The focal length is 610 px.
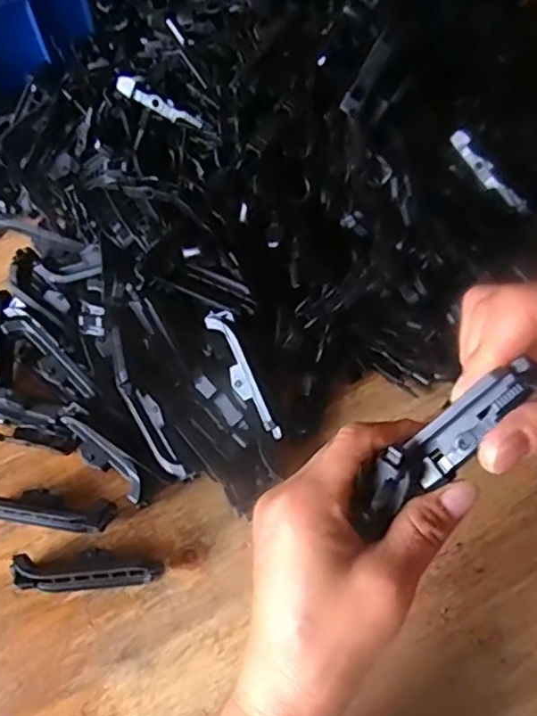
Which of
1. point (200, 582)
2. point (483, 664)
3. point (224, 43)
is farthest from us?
point (224, 43)

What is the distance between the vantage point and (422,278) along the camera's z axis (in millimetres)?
346

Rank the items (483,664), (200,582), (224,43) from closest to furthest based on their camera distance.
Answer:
(483,664) < (200,582) < (224,43)

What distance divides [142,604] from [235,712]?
0.325ft

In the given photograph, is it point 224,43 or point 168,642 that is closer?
point 168,642

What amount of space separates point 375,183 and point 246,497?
0.186m

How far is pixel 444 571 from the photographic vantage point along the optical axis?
0.304 meters

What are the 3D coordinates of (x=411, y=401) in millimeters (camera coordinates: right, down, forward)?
(83, 25, 354)

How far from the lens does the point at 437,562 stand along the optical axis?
30.7cm

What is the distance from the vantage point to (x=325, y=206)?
34.9 cm

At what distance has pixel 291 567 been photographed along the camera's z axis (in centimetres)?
21.9

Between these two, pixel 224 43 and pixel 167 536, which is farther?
pixel 224 43

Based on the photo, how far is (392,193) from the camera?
346 millimetres

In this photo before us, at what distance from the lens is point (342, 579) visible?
0.702ft

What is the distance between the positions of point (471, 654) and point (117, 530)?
18.6 cm

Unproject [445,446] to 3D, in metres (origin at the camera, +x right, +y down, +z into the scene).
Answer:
(0.068, 0.034, 0.234)

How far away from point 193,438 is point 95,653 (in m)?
0.115

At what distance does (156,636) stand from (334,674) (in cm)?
12.1

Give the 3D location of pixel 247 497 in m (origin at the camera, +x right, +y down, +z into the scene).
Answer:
(-0.011, 0.074, 0.321)

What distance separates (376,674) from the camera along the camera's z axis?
0.916 feet

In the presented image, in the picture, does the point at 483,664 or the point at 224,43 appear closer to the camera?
the point at 483,664

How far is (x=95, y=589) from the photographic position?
308mm

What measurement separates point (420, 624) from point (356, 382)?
13.5cm
